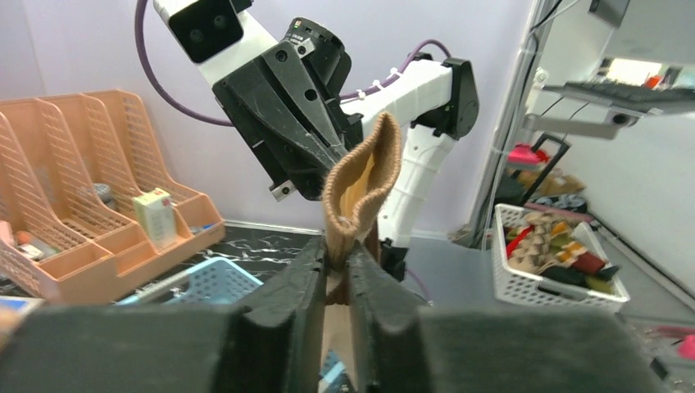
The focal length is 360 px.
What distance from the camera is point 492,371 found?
3.0cm

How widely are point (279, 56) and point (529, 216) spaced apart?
2.356 feet

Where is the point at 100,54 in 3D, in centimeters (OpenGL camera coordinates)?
(-52.8, 32.0, -76.8)

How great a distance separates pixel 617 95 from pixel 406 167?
1.387ft

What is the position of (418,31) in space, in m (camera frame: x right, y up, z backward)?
(0.157, 0.343, -0.715)

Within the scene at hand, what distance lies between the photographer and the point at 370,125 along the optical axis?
40.0 cm

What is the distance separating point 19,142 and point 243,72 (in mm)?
650

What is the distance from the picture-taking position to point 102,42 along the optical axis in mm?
756

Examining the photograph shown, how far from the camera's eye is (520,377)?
0.029 metres

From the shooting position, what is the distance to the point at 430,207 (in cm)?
89.6

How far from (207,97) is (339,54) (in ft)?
1.817

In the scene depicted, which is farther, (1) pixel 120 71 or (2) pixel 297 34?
(1) pixel 120 71

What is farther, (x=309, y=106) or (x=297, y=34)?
(x=297, y=34)

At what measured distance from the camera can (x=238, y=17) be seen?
239 millimetres

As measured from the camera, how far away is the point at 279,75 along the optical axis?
0.230 meters

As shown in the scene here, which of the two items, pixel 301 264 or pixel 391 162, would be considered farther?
pixel 391 162

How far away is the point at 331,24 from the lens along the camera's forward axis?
71.9cm
